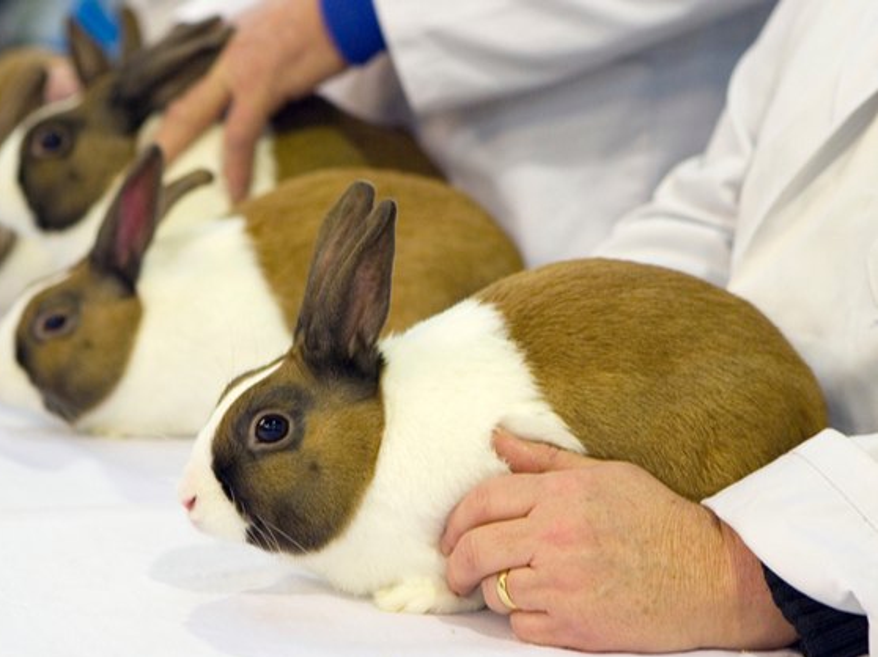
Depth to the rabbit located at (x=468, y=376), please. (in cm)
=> 112.4
